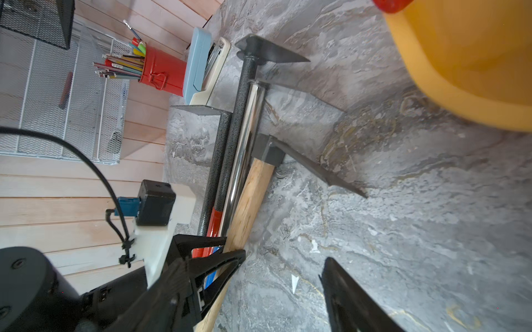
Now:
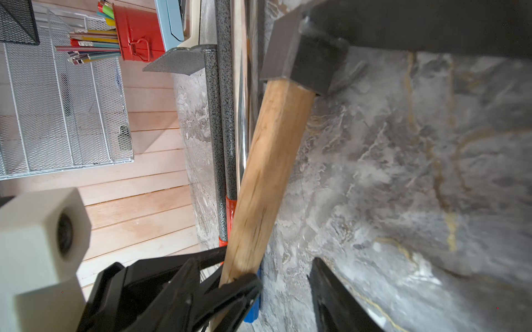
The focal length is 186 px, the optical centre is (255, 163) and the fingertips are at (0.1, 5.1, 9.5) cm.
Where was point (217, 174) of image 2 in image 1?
[209, 191]
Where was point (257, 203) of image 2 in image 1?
[246, 213]
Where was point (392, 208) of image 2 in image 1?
[307, 219]
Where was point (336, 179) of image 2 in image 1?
[286, 204]
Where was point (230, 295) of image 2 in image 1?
[229, 257]
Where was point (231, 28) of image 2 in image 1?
[244, 110]
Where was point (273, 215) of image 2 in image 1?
[253, 220]
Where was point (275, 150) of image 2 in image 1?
[257, 189]
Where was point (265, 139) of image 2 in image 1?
[252, 184]
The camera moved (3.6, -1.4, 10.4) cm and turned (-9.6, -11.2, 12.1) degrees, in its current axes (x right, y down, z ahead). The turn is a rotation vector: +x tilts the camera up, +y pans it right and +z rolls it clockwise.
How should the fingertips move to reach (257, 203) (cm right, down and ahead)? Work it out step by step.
Same point in image 1: (246, 213)
Lens distortion: small
With the camera's turn undone = (246, 213) rotated by (9.6, 11.2, -12.1) degrees = (289, 178)
Shift in x = 289 − 257 = 32 px
Pixels from centre = 289 − 255 = 34 px
Depth = (focal length × move right − pixels from centre × move ahead) / shift = (186 × 3.6 − 34 × 10.4) / 32 = (669.6 − 353.6) / 32 = 316 / 32 = 9.9 cm
Right of the camera = (x − centre x) × depth / focal length = (257 − 255) × 9.9 / 186 = 0.1 cm
Down from the camera = (y − centre y) × depth / focal length = (203 − 163) × 9.9 / 186 = 2.1 cm
Offset = (right, down, depth) − fingertips = (0.1, 2.1, 9.9) − (0.1, 5.1, 9.5) = (0.0, -3.0, 0.4) cm
If I closed now, would that point be between the fingertips? no
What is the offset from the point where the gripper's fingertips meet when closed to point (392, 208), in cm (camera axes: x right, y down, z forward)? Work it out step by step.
Same point in image 1: (307, 219)
Lens distortion: small, but non-square pixels can throw off triangulation
Estimated depth ≈ 9.1 cm
Right of the camera = (x − centre x) × depth / focal length = (392 − 255) × 9.1 / 186 = 6.7 cm
Down from the camera = (y − centre y) × depth / focal length = (208 − 163) × 9.1 / 186 = 2.2 cm
Offset = (right, down, depth) − fingertips = (6.7, 2.2, 9.1) − (0.1, 5.1, 9.5) = (6.6, -2.9, -0.4) cm
If I closed now, would that point be between the fingertips? no
